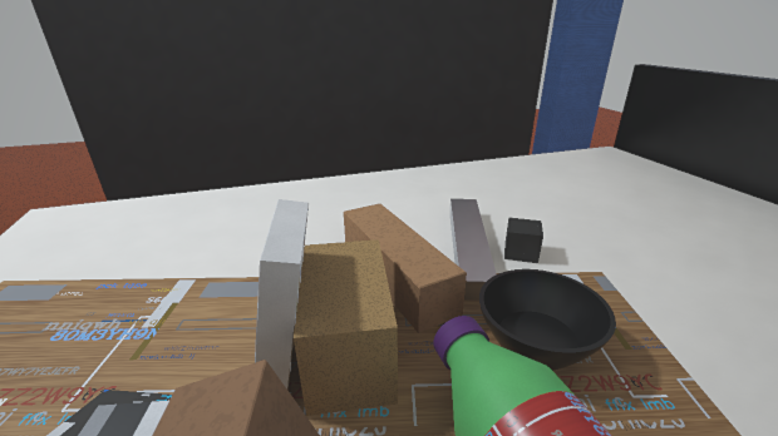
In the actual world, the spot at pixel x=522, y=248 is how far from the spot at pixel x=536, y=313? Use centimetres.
8.6
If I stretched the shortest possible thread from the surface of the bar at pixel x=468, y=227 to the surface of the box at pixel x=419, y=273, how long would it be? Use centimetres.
1.0
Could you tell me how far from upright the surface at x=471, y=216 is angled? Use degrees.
90
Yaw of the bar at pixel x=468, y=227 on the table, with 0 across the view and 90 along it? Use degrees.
85
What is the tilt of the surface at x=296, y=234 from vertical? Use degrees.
78
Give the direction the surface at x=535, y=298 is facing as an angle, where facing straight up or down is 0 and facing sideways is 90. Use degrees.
60
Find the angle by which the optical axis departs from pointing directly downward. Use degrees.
64
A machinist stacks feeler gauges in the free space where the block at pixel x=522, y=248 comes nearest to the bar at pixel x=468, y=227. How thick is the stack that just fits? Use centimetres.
1.7
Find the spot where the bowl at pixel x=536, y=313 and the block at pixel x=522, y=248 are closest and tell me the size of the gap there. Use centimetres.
6.8
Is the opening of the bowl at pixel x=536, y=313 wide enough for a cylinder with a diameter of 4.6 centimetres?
yes
